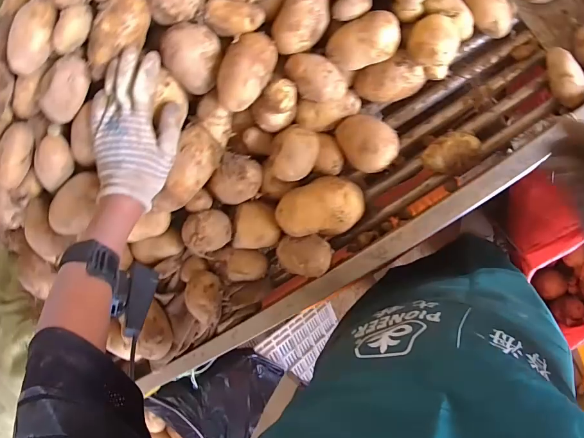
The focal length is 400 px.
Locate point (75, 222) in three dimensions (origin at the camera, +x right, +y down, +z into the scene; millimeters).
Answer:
(-262, 8, 424)

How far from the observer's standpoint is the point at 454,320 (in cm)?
32.3

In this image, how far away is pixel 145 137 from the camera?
389mm

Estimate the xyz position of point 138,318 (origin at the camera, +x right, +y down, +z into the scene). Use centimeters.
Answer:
(-15.0, 9.6, 35.1)

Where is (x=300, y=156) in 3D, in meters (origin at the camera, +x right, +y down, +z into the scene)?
(0.009, -0.067, 0.424)

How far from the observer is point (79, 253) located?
310 mm

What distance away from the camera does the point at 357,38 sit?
389 millimetres

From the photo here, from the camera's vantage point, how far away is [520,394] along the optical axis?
0.21 meters

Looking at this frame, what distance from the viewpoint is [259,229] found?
485mm

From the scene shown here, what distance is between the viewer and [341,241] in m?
0.51

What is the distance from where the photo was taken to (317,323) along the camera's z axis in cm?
122.8

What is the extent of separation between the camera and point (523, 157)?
0.37 metres

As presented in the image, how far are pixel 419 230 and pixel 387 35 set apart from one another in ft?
0.72

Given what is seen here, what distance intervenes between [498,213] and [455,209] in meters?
0.63
